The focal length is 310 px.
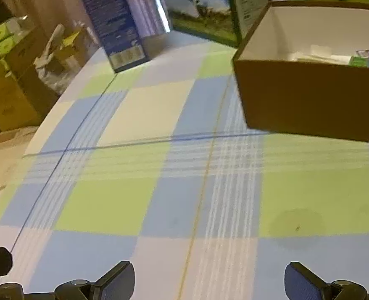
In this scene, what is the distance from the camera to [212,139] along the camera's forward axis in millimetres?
473

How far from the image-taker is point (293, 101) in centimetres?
39.2

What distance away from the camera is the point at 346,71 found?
0.324 m

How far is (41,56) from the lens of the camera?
1.254 meters

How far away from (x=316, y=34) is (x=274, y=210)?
381mm

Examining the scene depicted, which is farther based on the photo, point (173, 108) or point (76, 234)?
point (173, 108)

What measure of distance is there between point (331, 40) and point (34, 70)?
1245mm

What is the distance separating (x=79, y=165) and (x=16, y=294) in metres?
0.475

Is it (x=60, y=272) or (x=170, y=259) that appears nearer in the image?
(x=170, y=259)

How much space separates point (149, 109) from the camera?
0.585 m

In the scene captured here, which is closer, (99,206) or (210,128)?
(99,206)

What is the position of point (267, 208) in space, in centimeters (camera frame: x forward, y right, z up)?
(35.3, 9.7, -6.8)

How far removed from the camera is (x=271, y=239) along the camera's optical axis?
32.2cm

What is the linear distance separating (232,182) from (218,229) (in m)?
0.073

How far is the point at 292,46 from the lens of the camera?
0.584 m

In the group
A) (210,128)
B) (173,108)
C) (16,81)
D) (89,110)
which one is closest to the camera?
(210,128)

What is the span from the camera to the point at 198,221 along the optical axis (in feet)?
1.212

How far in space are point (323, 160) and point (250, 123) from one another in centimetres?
12.2

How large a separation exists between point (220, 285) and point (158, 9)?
1.611m

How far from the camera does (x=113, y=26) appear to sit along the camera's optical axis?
26.21 inches

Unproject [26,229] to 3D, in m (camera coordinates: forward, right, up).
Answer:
(0.449, -0.258, -0.119)

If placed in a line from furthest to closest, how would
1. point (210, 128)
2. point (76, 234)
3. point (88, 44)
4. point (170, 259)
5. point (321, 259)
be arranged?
point (88, 44), point (210, 128), point (76, 234), point (170, 259), point (321, 259)

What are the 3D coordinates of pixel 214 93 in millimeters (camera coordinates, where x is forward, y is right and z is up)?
(562, 53, 102)
